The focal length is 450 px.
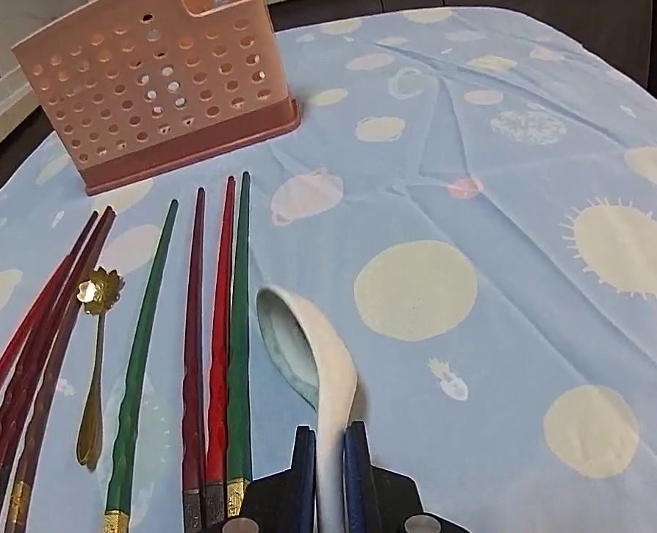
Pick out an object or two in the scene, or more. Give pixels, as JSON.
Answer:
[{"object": "white ceramic spoon", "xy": [314, 364]}]

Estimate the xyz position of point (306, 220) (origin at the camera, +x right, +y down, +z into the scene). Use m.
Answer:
(-0.011, -0.024, 0.239)

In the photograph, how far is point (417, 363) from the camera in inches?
6.37

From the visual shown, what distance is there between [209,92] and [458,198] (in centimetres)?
19.2

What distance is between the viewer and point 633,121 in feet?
0.867

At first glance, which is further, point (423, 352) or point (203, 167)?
point (203, 167)

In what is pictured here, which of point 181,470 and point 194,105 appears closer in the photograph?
point 181,470

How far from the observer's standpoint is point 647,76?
2.783 ft

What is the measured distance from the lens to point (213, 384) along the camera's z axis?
17.1 centimetres

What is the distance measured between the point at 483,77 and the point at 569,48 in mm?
150

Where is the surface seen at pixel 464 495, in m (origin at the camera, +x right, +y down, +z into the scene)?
(0.042, 0.069, 0.121)

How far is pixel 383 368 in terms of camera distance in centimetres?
16.3

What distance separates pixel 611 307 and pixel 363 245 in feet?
0.380

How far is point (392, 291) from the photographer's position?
0.190 meters

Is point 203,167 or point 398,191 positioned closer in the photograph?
point 398,191

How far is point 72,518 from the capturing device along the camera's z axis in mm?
139

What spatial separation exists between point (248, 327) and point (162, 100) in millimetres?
200

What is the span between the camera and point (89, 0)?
116.8 cm
